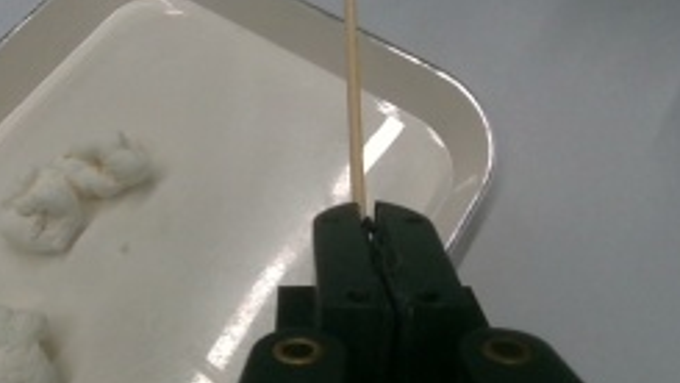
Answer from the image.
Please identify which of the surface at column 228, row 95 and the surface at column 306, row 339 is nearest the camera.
the surface at column 306, row 339
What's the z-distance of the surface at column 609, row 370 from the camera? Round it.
~17 cm
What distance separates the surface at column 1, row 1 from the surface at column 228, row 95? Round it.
~10 cm
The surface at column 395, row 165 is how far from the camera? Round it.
~19 cm
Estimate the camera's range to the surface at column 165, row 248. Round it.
~17 cm
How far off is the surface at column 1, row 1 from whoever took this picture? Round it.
~21 cm
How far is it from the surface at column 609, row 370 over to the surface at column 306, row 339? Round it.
~13 cm
